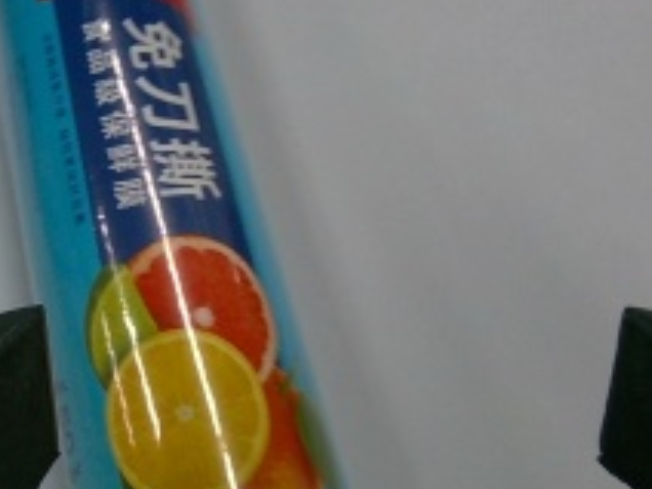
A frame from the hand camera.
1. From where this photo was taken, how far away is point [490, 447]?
19.7cm.
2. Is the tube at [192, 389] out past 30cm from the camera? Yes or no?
No.
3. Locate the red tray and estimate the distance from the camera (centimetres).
I can't spot any red tray.
